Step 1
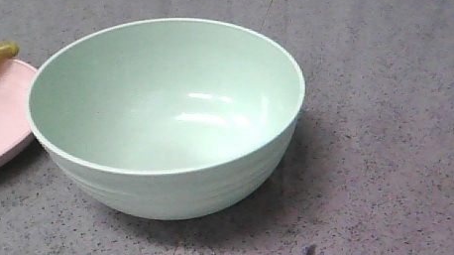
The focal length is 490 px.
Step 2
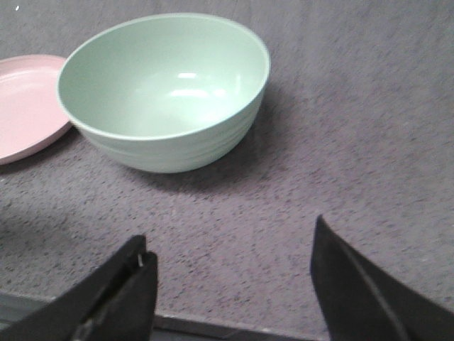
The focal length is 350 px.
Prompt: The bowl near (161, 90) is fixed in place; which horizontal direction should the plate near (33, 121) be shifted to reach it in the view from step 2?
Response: right

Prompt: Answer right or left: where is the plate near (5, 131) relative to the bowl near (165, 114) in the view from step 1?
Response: left

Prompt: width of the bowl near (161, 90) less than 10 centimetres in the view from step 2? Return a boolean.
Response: false

